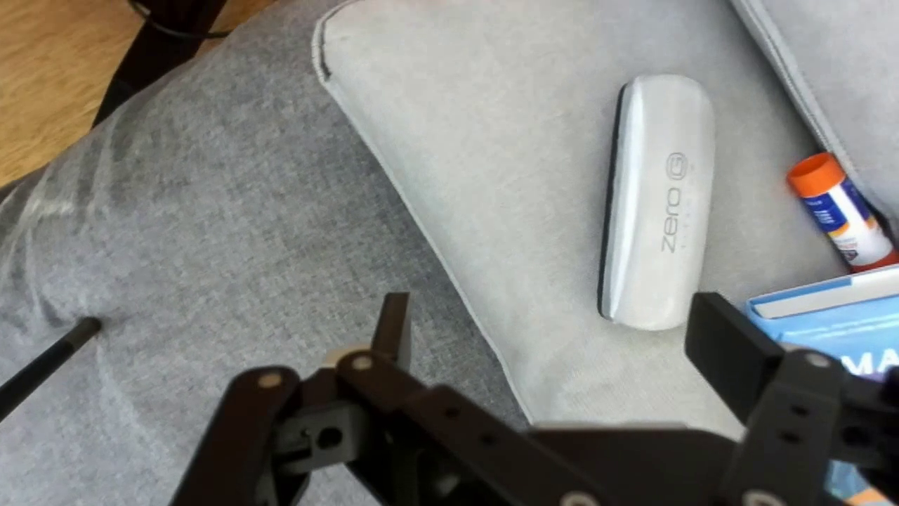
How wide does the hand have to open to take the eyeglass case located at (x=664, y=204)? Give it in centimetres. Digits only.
6.5
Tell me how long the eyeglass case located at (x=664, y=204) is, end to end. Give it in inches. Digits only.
6.3
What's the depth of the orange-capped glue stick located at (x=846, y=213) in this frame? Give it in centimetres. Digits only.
34.8
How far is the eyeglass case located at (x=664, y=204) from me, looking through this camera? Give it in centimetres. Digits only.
31.7
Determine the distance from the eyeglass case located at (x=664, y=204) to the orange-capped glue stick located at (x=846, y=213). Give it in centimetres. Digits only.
13.9
